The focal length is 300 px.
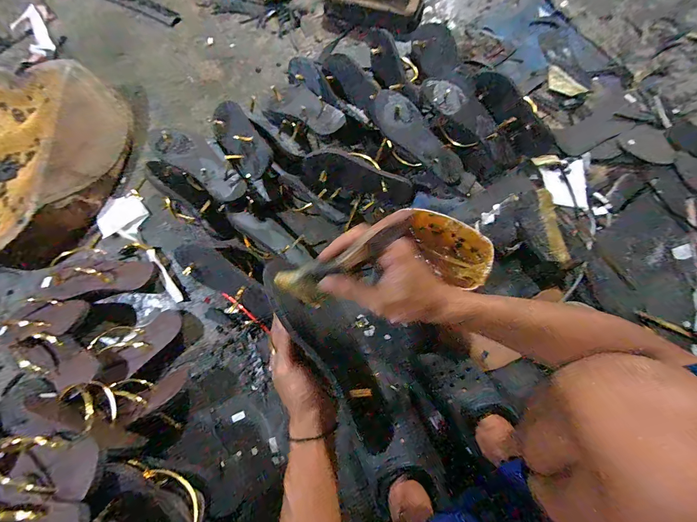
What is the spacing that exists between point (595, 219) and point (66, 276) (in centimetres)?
110.1

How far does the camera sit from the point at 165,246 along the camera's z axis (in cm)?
65.0

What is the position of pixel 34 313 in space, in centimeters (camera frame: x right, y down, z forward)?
(-59.9, 10.1, 57.5)

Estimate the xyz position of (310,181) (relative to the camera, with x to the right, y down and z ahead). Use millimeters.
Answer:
(-80, -170, 641)

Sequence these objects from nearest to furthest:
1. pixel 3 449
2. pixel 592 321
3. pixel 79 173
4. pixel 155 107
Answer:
pixel 592 321, pixel 3 449, pixel 79 173, pixel 155 107

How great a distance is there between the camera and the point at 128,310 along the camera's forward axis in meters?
0.624

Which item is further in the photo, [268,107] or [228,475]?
[268,107]

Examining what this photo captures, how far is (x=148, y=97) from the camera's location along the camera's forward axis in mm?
746

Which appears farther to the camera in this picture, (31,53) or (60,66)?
(31,53)

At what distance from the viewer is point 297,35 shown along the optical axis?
793 millimetres

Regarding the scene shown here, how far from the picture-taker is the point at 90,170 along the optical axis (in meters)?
0.661

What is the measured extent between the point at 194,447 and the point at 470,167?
756mm

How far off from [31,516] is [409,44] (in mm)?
1055

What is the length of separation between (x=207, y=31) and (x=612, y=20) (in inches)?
40.79

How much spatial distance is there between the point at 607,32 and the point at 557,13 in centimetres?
15.0

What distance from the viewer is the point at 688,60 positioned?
74.1 centimetres

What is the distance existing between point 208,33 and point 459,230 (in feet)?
2.741

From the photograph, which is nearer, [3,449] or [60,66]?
[3,449]

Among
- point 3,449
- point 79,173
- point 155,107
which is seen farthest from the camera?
point 155,107

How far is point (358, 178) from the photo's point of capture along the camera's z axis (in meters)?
0.647

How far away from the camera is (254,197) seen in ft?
2.050

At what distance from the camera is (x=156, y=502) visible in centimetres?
42.9

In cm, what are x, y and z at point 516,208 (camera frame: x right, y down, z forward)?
(33.6, -10.6, 60.1)
